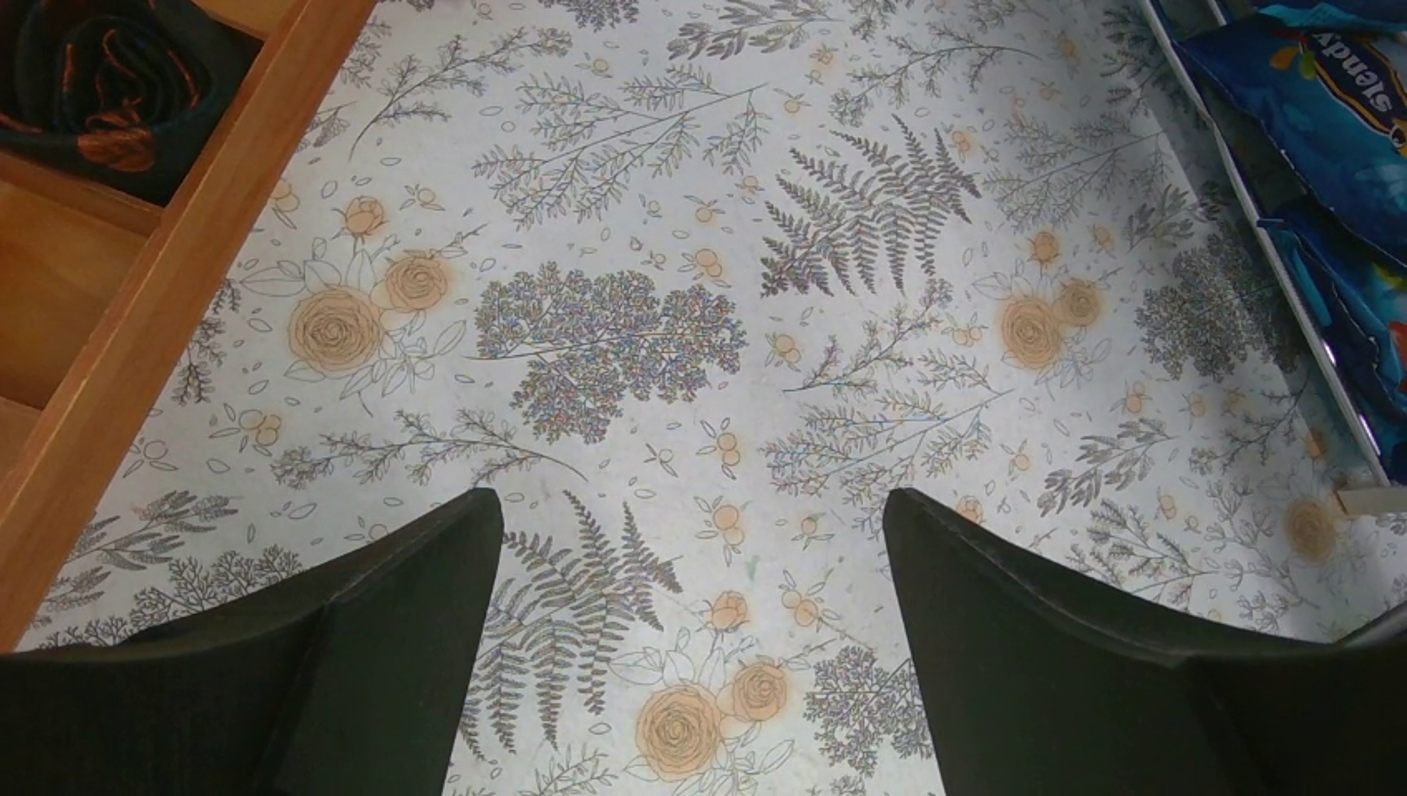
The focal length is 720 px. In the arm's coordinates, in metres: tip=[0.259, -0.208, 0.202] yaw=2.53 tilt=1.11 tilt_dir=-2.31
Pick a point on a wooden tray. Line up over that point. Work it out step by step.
Wooden tray: at (105, 266)
Going straight down, the gripper lands at: (595, 533)
Gap right in the picture ~ -0.209 m
Gap up in the picture ~ 0.105 m
Picture right, in the arm's axes = (cos(yaw), sin(yaw)) = (cos(2.53), sin(2.53)) = (-0.819, 0.574)
Picture up, in the arm's axes = (-sin(yaw), cos(yaw)) = (-0.574, -0.819)
Move = gap right * picture right + gap up * picture up = -0.209 * (-0.819, 0.574) + 0.105 * (-0.574, -0.819) = (0.111, -0.206) m
Target = tip + move = (0.259, -0.208) + (0.111, -0.206) = (0.370, -0.414) m
Distance to move = sqrt(0.111**2 + (-0.206)**2) = 0.234 m
Lined up to begin with (within 0.02 m)? 0.234 >= 0.02, so no
